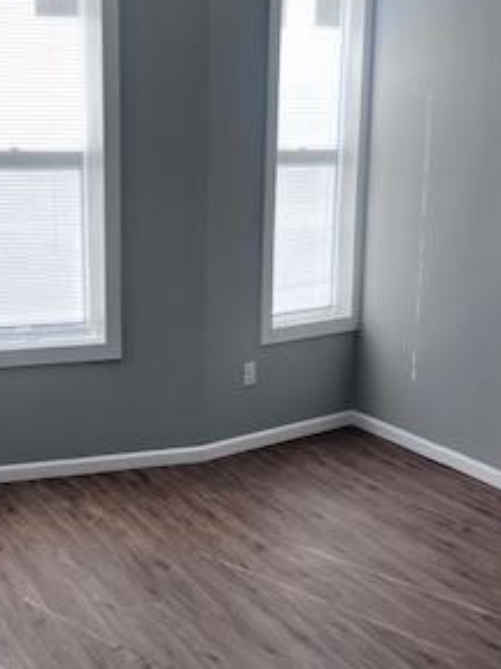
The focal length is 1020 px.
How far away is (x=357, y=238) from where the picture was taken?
5.64 meters

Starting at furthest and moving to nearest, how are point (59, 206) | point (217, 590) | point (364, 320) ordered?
1. point (364, 320)
2. point (59, 206)
3. point (217, 590)

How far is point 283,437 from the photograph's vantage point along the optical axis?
5.48m

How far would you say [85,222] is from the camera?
476 cm

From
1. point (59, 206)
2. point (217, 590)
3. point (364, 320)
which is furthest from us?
point (364, 320)

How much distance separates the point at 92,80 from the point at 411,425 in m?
2.34

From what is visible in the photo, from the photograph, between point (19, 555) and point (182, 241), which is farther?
point (182, 241)

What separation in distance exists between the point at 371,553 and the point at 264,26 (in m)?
2.52

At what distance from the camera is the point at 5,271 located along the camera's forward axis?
464 cm

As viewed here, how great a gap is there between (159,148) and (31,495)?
1695mm

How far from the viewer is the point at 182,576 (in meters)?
3.76

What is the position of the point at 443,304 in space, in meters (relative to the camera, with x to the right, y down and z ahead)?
(0.93, -0.14, 5.11)

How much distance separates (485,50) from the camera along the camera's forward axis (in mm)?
4798

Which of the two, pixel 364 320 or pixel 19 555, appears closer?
pixel 19 555

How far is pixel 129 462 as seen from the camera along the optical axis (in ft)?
16.3

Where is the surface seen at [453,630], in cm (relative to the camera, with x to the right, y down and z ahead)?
(68, 99, 340)

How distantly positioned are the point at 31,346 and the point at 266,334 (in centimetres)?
125

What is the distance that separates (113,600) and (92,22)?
254 cm

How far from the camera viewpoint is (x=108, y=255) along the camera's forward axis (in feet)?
15.5

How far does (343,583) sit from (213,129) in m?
2.25

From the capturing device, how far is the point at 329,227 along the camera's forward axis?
5.61m

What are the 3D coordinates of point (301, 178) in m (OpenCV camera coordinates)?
(0.25, -0.79, 5.42)

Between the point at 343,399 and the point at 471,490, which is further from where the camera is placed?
the point at 343,399
